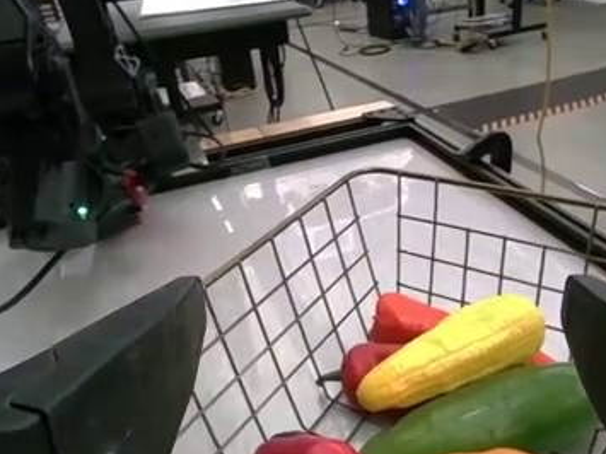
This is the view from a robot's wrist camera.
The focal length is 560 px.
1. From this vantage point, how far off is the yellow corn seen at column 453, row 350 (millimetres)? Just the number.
311
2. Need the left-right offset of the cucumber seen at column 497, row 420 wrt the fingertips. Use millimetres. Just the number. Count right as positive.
77
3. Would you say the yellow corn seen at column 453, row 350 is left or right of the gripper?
right
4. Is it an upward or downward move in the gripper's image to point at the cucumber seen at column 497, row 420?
down
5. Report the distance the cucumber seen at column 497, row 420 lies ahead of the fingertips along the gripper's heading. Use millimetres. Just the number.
140
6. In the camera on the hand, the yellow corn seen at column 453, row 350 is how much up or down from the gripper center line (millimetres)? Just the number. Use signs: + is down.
129
